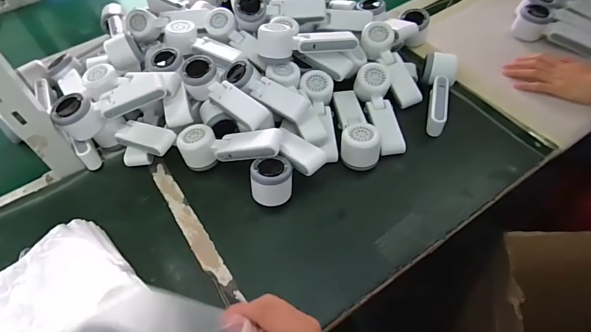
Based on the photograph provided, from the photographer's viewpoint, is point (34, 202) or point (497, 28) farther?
point (497, 28)

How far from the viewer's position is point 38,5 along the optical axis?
38.14 inches

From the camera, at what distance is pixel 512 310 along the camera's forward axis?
0.605m

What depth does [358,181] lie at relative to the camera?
581 millimetres

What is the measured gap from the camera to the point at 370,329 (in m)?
0.726

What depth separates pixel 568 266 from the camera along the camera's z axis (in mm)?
827

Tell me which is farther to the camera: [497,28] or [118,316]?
[497,28]

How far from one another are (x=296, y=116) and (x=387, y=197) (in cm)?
18.1

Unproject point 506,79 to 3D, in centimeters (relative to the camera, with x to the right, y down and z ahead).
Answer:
(38.2, -15.9, 68.3)

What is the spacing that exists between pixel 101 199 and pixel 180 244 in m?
0.155

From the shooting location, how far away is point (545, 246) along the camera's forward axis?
90.7 cm

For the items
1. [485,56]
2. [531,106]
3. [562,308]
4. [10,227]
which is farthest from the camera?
[562,308]

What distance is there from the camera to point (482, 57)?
2.435 feet

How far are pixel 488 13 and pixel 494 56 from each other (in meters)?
0.134

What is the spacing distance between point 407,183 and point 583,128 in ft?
1.002

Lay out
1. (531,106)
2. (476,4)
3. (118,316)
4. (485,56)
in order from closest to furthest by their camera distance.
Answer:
(118,316) < (531,106) < (485,56) < (476,4)

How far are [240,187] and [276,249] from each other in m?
0.111

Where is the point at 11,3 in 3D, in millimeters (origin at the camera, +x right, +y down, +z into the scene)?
(-755, -431, 926)

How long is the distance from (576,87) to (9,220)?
2.973 ft

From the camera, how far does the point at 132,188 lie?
56.8 cm

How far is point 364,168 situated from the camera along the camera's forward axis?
1.861 feet

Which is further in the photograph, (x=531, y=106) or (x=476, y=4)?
(x=476, y=4)

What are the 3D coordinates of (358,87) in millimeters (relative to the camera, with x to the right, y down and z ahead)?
(108, -138, 638)
